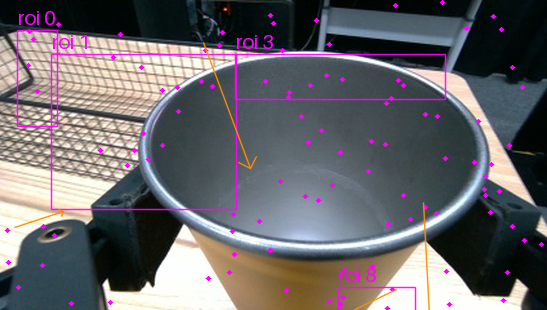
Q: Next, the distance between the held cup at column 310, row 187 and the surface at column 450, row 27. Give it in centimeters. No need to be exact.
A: They're about 178 centimetres apart.
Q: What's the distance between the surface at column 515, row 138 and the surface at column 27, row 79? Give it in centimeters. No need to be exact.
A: Around 147 centimetres.
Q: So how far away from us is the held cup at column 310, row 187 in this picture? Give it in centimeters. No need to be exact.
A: Looks like 12 centimetres.
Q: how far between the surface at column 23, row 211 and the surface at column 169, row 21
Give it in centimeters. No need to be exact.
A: They're about 145 centimetres apart.
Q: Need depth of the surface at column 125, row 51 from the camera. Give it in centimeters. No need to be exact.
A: I'd say 47 centimetres.
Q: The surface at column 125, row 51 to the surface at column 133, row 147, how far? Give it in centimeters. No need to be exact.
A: It's about 28 centimetres.
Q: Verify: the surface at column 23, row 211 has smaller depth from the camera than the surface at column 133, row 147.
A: yes
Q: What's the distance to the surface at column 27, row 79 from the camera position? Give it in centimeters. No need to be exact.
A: Maybe 39 centimetres.
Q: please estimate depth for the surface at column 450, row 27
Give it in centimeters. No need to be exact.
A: Around 147 centimetres.
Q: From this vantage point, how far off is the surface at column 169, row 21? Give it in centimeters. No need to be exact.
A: Depth: 143 centimetres.
